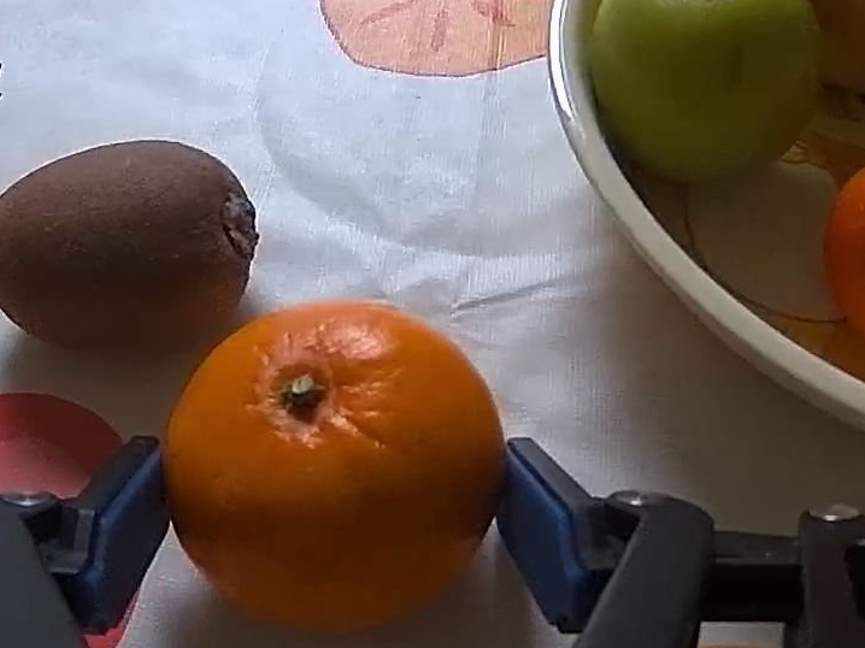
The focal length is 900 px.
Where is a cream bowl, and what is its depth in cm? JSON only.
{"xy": [677, 275], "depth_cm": 15.1}
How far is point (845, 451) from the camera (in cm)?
15.8
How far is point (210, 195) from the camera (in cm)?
19.1
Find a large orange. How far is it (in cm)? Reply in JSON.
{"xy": [334, 461], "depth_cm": 11.8}
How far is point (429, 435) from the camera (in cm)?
12.1
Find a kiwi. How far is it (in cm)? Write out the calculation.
Position in the image: (117, 245)
Endpoints: (108, 355), (125, 142)
Apparent size = √((125 - 108)² + (355 - 142)²) = 214 px
Physical size ≈ 4.7 cm
Depth = focal length · physical size / apparent size = 900 · 4.7 / 214 = 19.8 cm
